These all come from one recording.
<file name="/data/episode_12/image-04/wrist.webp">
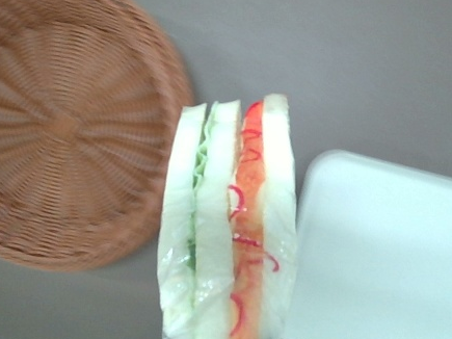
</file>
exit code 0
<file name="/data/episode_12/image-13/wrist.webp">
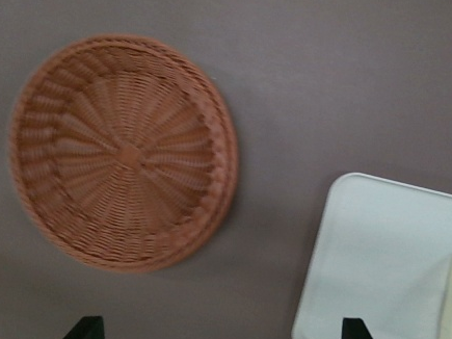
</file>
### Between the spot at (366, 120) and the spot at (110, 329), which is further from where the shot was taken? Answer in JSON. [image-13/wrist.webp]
{"answer": "spot at (110, 329)"}

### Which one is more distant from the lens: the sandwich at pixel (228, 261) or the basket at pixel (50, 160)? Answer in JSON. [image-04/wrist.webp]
{"answer": "basket"}

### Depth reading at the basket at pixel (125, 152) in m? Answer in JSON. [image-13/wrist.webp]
{"answer_m": 0.551}

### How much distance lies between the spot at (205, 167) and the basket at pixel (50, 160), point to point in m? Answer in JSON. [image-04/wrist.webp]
{"answer_m": 0.366}

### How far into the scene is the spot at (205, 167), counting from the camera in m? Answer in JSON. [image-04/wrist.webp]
{"answer_m": 0.144}

